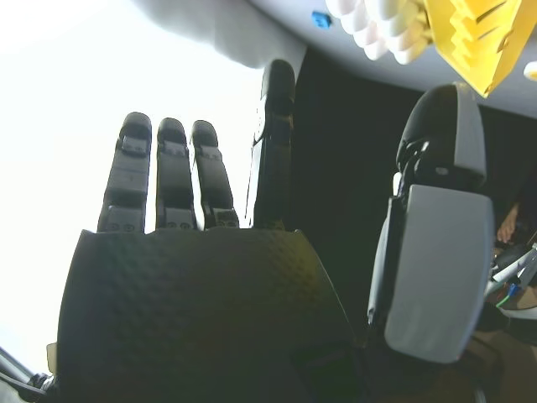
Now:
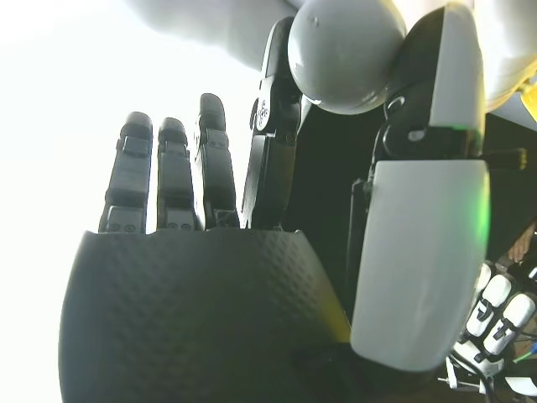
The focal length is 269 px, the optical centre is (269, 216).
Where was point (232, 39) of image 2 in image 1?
[218, 38]
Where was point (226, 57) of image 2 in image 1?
[214, 52]
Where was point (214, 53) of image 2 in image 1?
[204, 48]
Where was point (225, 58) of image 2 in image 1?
[213, 52]
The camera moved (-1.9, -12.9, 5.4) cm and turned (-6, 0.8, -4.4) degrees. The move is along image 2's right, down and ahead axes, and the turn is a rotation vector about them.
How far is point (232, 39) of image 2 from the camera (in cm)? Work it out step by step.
Same point in image 1: (218, 38)
Lens distortion: too large to triangulate
Estimated depth ≈ 43.6 cm
